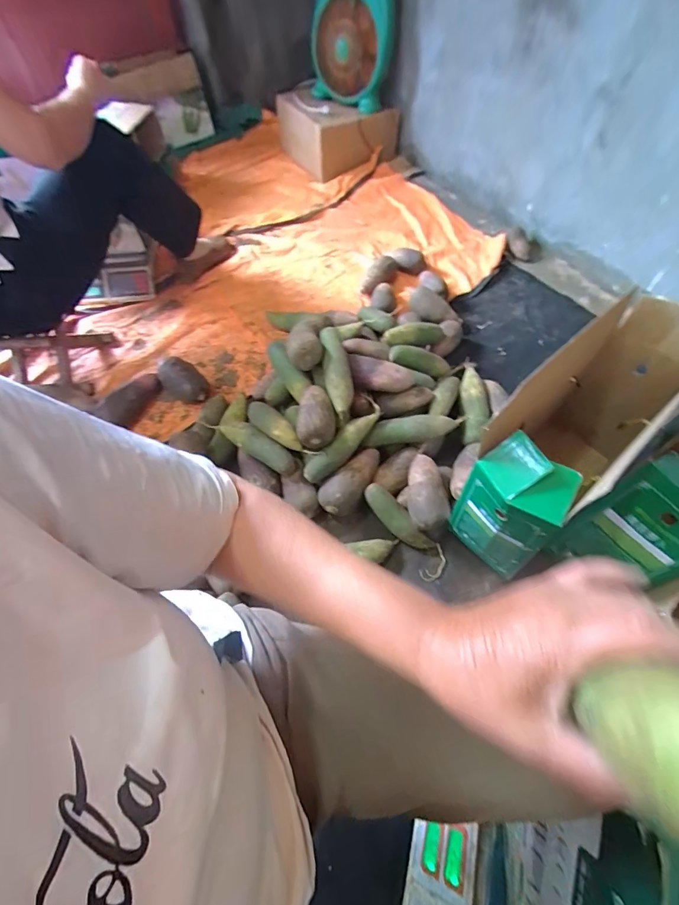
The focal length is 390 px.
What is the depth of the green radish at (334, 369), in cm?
84.1
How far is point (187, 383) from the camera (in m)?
0.940
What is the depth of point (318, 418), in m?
0.771
